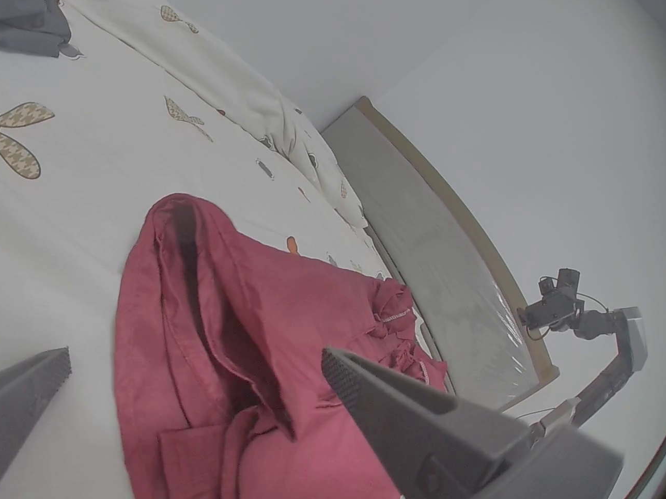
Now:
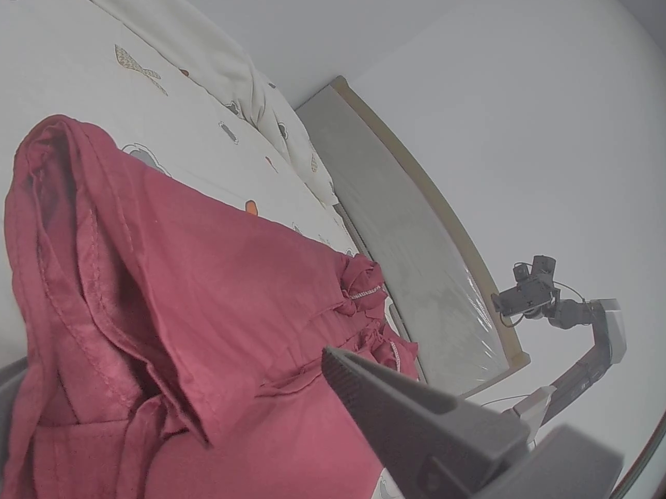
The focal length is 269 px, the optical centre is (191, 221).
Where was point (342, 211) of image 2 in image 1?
[372, 232]
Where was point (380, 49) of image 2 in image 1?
[401, 67]
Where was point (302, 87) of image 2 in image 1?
[327, 108]
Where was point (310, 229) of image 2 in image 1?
[343, 257]
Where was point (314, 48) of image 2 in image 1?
[337, 72]
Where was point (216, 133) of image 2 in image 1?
[256, 172]
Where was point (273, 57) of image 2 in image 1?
[297, 83]
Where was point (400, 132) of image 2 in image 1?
[425, 150]
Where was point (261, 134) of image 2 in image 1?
[292, 165]
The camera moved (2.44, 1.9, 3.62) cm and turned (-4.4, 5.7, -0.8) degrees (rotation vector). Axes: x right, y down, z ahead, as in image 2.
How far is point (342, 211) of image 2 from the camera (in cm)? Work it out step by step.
Same point in image 1: (372, 232)
Lens distortion: too large to triangulate
Depth by eye ≈ 105.4 cm
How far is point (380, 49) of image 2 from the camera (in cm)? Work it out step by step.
Same point in image 1: (401, 67)
Lens distortion: too large to triangulate
Depth by eye ≈ 108.5 cm
